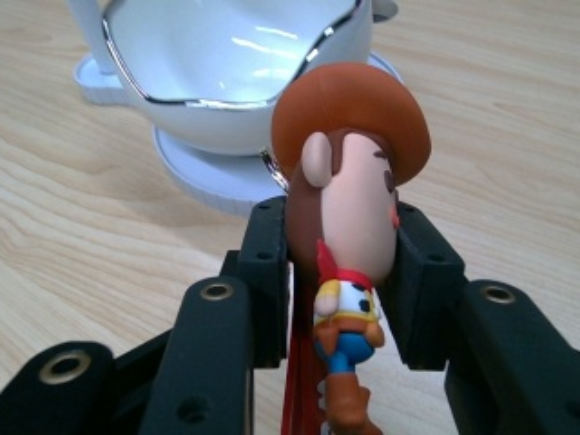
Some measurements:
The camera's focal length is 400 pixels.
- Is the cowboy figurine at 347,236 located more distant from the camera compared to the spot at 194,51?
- no
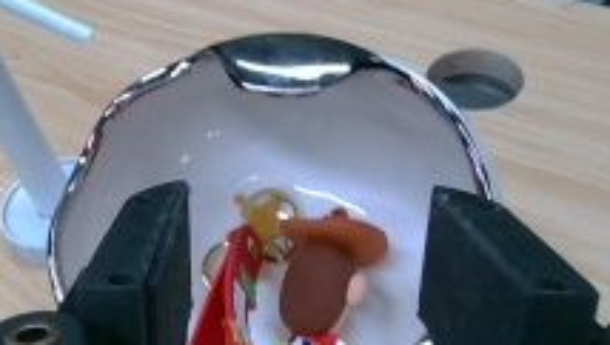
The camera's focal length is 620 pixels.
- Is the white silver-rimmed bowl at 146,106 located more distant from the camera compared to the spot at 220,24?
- no
